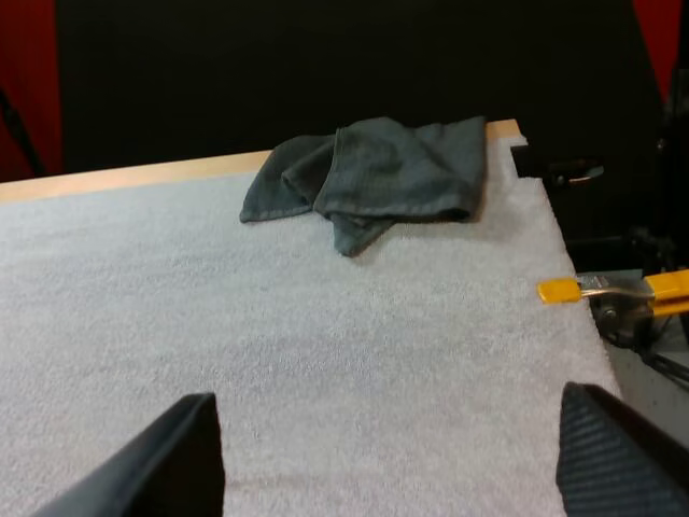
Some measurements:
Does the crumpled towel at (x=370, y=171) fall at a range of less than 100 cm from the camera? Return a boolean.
true
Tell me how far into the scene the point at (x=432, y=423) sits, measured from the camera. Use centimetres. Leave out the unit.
50.7
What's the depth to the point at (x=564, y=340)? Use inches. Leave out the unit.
21.7
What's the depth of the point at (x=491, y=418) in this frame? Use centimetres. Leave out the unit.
50.1
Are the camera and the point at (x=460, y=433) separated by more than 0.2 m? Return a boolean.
true
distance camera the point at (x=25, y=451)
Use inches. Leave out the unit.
22.4
